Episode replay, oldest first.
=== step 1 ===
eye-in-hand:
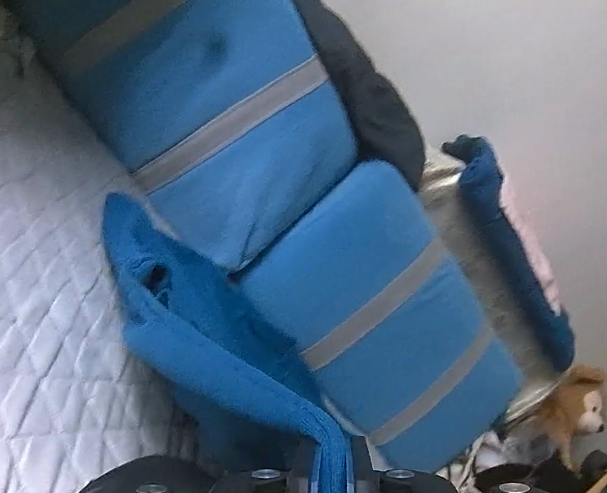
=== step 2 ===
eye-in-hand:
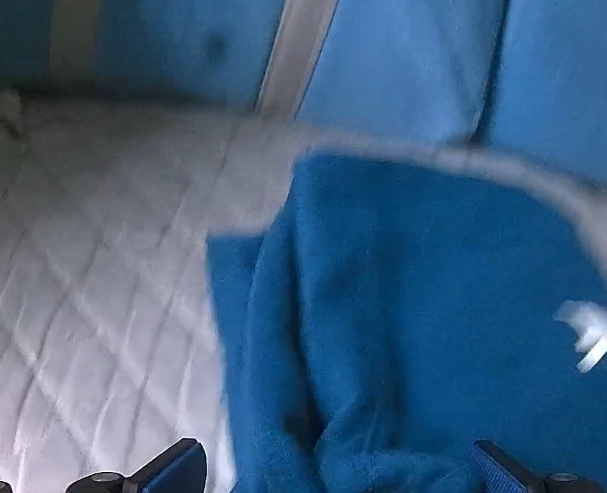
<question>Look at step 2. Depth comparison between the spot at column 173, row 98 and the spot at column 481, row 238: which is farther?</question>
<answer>The spot at column 173, row 98.</answer>
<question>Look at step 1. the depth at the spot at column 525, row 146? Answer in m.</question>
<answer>1.128 meters.</answer>
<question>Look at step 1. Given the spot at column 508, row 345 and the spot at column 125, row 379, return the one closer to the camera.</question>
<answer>The spot at column 125, row 379.</answer>
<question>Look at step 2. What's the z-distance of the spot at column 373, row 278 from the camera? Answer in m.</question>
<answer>0.254 meters.</answer>
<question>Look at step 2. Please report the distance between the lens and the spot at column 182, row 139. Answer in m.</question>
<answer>0.432 meters.</answer>
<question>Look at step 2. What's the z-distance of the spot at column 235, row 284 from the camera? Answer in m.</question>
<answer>0.288 meters.</answer>
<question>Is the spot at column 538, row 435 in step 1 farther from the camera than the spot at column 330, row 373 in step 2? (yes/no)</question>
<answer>Yes.</answer>
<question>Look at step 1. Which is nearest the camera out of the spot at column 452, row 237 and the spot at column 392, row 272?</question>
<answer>The spot at column 392, row 272.</answer>
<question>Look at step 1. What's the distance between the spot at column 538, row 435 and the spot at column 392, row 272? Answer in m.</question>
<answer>0.555 meters.</answer>
